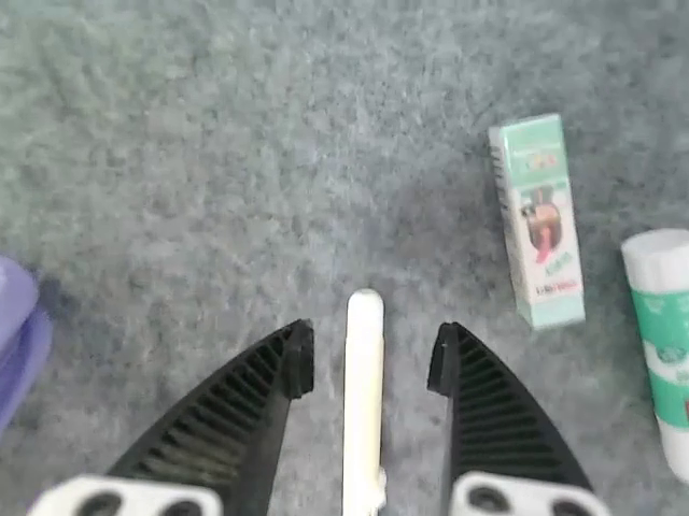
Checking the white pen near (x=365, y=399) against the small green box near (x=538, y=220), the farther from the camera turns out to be the white pen.
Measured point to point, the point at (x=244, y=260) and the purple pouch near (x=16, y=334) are 6.9 centimetres apart.
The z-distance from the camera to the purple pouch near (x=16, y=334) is 14.3 centimetres.
